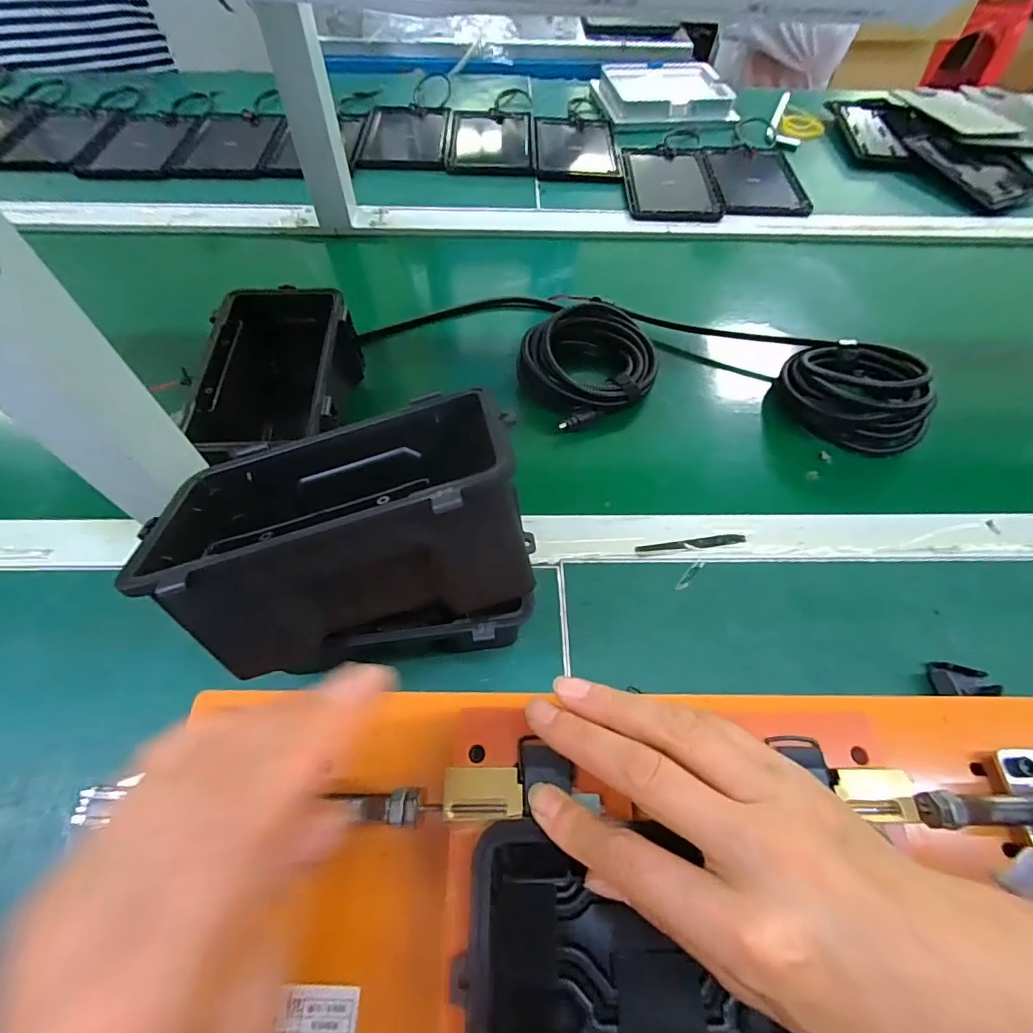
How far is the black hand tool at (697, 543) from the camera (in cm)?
39.7
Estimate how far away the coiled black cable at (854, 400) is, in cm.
45.5
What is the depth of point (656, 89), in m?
0.73
